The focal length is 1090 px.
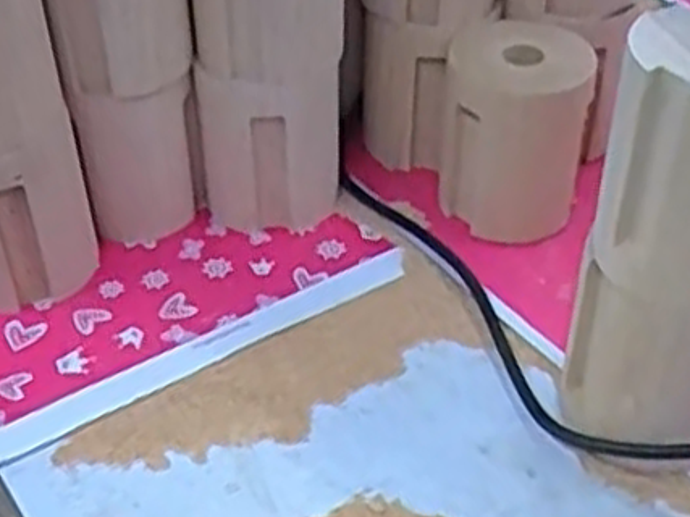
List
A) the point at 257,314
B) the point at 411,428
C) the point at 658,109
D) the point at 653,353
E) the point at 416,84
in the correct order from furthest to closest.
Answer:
the point at 416,84
the point at 257,314
the point at 411,428
the point at 653,353
the point at 658,109

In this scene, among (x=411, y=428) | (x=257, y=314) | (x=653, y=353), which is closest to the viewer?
(x=653, y=353)

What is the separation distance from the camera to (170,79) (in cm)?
58.0

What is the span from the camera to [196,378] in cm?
54.6

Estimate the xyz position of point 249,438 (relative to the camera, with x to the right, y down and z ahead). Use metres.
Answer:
(-0.045, 0.086, 0.518)

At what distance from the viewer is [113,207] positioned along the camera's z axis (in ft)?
1.993

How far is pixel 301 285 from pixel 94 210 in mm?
121

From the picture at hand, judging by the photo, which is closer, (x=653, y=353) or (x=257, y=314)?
(x=653, y=353)

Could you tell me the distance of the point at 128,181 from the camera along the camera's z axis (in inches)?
23.77

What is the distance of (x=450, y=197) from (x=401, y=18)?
10.7cm

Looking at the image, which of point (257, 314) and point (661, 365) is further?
point (257, 314)

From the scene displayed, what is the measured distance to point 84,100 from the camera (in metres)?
0.562

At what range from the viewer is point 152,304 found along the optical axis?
586 millimetres

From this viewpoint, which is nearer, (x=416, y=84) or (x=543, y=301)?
(x=543, y=301)

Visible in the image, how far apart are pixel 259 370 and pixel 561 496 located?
16.1 cm

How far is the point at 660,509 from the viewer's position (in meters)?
0.484

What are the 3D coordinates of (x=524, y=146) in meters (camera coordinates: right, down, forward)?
(0.094, -0.059, 0.572)

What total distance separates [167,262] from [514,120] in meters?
0.207

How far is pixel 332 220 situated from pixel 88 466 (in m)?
0.215

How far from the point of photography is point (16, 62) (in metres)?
0.506

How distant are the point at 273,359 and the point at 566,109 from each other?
0.197m

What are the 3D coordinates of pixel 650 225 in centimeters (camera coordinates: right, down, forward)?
(12.0, -1.3, 42.8)

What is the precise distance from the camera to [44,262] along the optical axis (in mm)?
591
